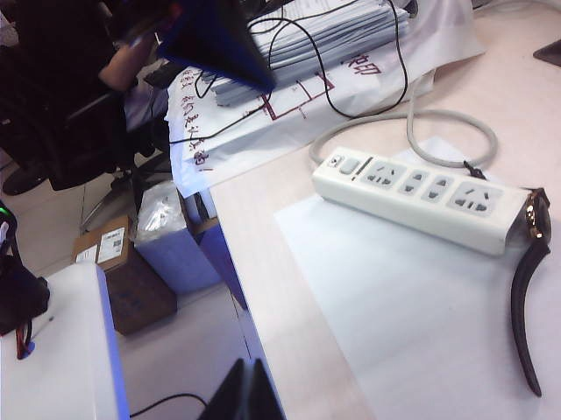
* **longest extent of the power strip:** 19.3 centimetres
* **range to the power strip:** 33.0 centimetres
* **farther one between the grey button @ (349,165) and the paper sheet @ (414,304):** the grey button
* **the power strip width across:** 6.0 centimetres
